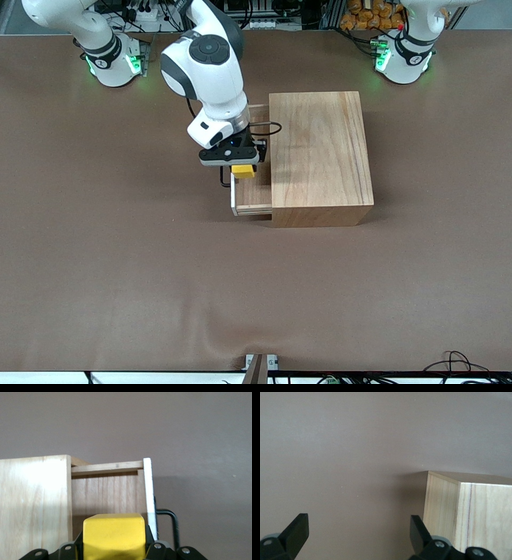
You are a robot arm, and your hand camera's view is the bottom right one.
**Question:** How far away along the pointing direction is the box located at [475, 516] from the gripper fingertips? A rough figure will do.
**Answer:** About 26cm

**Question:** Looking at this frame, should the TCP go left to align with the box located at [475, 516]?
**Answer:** No

